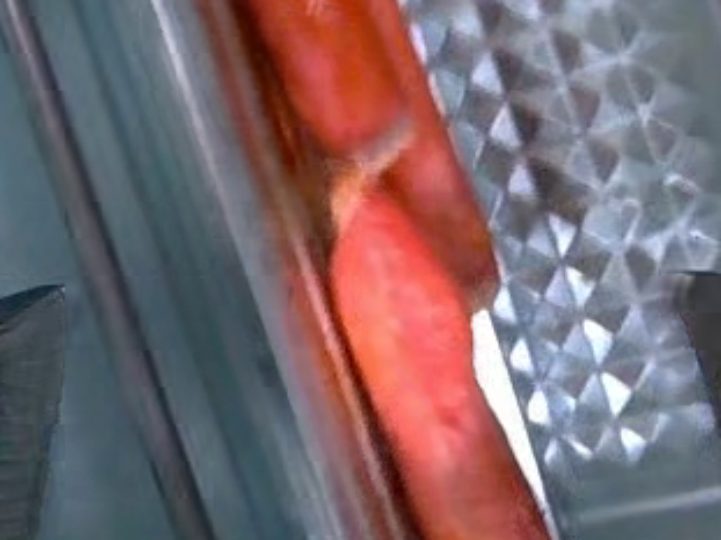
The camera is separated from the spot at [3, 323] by 0.08 m.
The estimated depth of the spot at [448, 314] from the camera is 0.13 m.
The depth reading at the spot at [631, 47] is 0.32 m.
